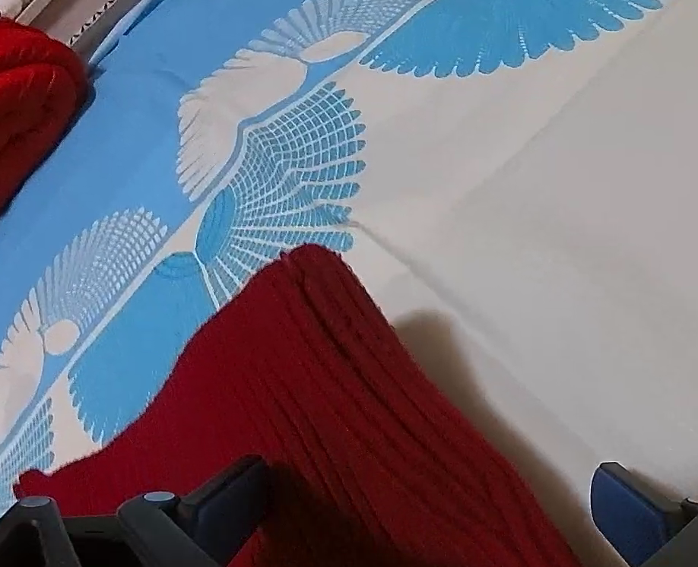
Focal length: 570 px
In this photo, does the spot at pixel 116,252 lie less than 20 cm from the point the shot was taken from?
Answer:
No
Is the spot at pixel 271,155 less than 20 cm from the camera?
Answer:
No
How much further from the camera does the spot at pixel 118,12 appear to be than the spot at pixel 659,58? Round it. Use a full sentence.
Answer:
Depth-wise, the spot at pixel 118,12 exceeds the spot at pixel 659,58 by 72 cm.
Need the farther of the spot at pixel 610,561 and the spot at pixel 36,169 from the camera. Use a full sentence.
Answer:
Between the spot at pixel 610,561 and the spot at pixel 36,169, the one lying at greater depth is the spot at pixel 36,169.
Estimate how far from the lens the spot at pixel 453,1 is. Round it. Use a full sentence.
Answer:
Relative to the camera, the spot at pixel 453,1 sits at a depth of 35 cm.
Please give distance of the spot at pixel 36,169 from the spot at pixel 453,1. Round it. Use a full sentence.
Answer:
A straight line from the spot at pixel 36,169 to the spot at pixel 453,1 would be 63 cm long.
